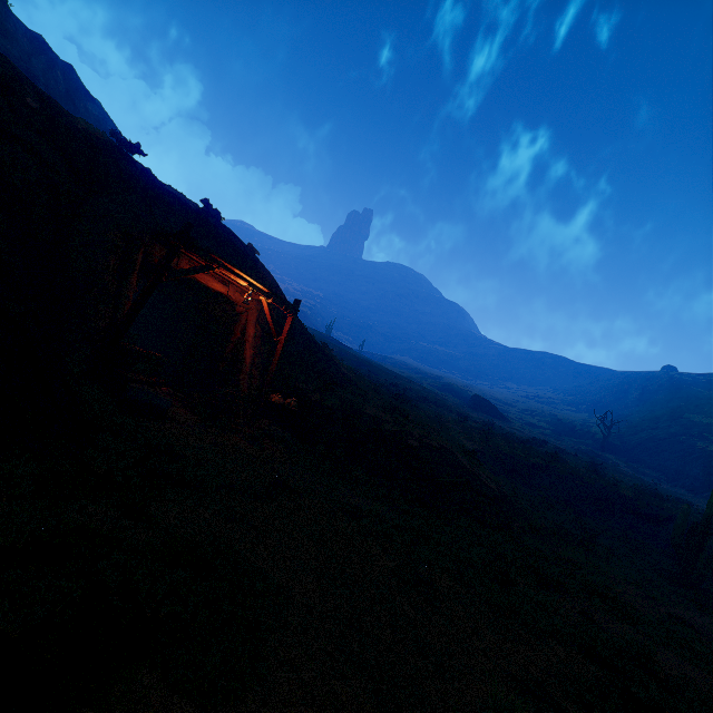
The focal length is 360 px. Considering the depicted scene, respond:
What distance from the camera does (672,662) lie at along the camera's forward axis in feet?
19.7

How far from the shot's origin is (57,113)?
11656 mm

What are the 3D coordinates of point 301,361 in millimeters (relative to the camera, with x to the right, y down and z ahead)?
(-2661, 242, 17203)

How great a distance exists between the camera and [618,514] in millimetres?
20219

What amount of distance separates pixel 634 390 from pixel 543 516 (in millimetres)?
80833

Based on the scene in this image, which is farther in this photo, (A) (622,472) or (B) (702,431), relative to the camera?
(B) (702,431)

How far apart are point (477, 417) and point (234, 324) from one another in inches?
1343

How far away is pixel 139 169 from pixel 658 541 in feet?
98.9

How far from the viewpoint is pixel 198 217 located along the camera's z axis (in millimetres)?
15375

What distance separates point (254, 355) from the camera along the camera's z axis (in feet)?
47.0

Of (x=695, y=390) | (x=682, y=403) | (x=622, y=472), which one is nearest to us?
(x=622, y=472)

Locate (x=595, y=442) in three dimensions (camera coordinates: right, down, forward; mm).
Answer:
(37223, 13449, 55531)

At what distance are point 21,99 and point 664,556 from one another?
31486 millimetres

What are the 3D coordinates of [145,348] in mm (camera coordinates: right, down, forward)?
(-11344, -449, 19156)

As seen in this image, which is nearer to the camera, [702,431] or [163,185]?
[163,185]

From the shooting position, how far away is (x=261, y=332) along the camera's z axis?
49.4ft

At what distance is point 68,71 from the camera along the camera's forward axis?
3388cm

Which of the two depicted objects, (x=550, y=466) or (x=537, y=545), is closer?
(x=537, y=545)

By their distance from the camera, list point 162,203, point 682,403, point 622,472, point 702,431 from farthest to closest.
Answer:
point 682,403 > point 702,431 > point 622,472 > point 162,203

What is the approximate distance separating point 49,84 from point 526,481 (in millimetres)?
48889

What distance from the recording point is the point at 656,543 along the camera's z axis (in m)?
18.6

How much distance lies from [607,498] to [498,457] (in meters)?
6.82

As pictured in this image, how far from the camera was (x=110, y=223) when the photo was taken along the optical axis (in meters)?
10.5
